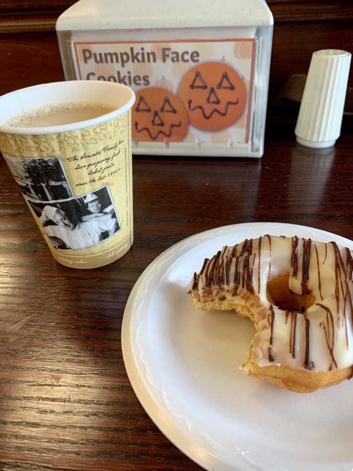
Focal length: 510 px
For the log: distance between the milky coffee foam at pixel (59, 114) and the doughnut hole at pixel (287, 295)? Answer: 0.169 m.
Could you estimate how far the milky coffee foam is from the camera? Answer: 0.301 m.
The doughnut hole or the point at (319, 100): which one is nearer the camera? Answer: The doughnut hole.
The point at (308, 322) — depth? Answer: 0.232 m.
